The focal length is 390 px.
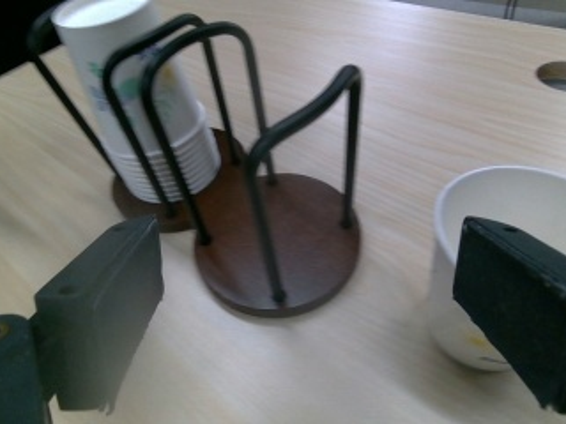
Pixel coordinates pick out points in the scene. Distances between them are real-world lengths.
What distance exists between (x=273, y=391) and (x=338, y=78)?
152 mm

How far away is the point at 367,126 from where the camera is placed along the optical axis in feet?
1.051

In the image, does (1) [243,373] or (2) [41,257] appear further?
(2) [41,257]

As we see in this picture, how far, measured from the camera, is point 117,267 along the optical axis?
0.243 feet

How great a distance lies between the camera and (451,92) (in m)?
0.336

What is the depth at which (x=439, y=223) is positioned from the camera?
0.151m

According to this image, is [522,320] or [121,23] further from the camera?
[121,23]

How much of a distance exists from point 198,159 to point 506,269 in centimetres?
21.5

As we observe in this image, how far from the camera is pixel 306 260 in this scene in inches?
9.01

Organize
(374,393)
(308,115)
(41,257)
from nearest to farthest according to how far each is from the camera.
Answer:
(308,115), (374,393), (41,257)

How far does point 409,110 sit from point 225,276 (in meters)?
0.213

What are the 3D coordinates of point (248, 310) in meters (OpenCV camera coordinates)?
(-0.020, 0.056, 0.217)

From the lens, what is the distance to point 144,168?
0.228 meters

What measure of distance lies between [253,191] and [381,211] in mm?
142

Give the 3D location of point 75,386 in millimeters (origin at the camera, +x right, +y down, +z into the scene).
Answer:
(-37, 31, 67)

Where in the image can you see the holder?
(280, 246)

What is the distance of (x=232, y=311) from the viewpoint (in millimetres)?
225

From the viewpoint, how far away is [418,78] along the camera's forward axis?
35.7 cm
